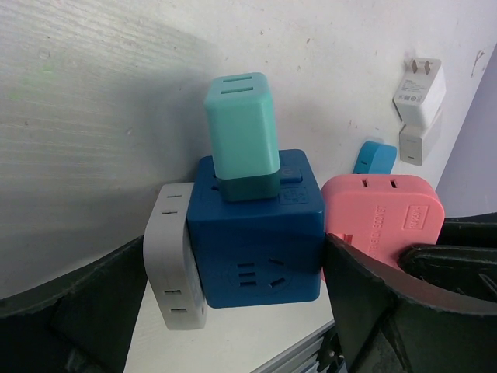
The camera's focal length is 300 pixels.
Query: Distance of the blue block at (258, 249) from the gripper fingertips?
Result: 0.8in
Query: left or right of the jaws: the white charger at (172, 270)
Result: Left
